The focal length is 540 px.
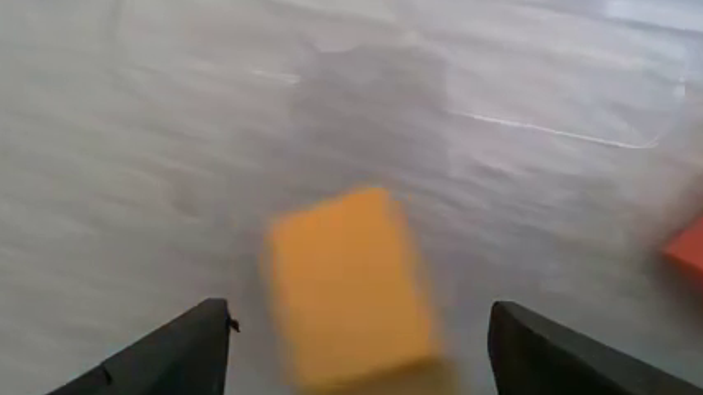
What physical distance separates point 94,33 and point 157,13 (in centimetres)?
1.6

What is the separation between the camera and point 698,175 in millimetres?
128

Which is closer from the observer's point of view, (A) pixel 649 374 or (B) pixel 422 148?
(A) pixel 649 374

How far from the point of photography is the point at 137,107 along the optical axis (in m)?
0.130

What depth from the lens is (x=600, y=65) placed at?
4.91 inches

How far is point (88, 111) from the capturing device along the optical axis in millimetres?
130

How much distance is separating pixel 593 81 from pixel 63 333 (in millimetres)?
148

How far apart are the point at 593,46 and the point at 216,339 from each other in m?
0.102

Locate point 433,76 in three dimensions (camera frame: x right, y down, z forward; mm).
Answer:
(18, -27, 126)

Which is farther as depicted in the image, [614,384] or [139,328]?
[139,328]

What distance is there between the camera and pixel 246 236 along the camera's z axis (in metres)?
0.134

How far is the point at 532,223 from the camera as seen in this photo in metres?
0.131

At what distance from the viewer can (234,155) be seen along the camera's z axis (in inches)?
5.14

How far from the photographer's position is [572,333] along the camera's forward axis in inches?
3.57

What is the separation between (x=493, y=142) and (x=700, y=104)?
0.045 metres

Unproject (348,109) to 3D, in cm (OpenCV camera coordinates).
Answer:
(-0.1, -2.1, 12.8)

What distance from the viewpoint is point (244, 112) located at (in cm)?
12.9

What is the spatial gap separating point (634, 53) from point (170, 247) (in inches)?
4.64

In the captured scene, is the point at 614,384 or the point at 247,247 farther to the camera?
the point at 247,247

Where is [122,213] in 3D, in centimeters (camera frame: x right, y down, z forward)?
(-5.9, 0.4, 13.4)

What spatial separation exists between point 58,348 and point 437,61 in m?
0.125
